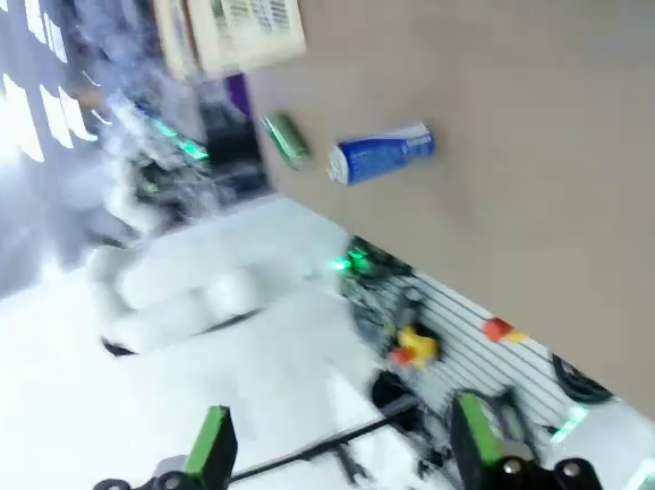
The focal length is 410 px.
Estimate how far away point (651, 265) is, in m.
0.262
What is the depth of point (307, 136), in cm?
80.6
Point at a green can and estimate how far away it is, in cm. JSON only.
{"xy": [282, 130], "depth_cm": 82.9}
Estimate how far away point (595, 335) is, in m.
0.342
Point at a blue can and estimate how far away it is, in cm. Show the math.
Position in the image: (358, 161)
Endpoints: (376, 134), (385, 173)
Size in the image = √((385 − 376)² + (173 − 134)²) = 40 px
Physical size ≈ 4.6 cm
Distance = focal length × physical size ÷ size in the image = 410 × 4.6 ÷ 40 = 47.1 cm
